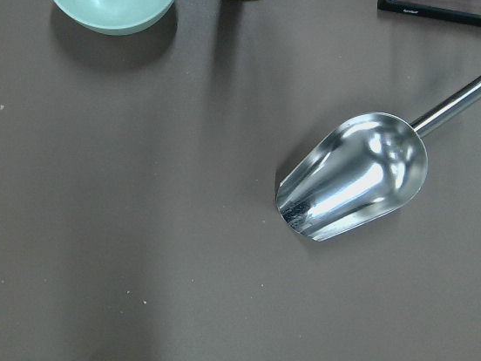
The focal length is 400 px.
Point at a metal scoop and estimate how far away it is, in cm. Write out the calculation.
Pixel: (365, 169)
Opposite edges: (366, 114), (406, 202)
Size in the image = √((406 − 366)² + (202 − 114)²) = 97 px
Actual size ≈ 9.3 cm
Distance = focal length × actual size / size in the image = 400 × 9.3 / 97 = 38.4 cm
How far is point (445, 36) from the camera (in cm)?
45.1
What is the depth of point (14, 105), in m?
0.42
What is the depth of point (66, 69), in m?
0.43
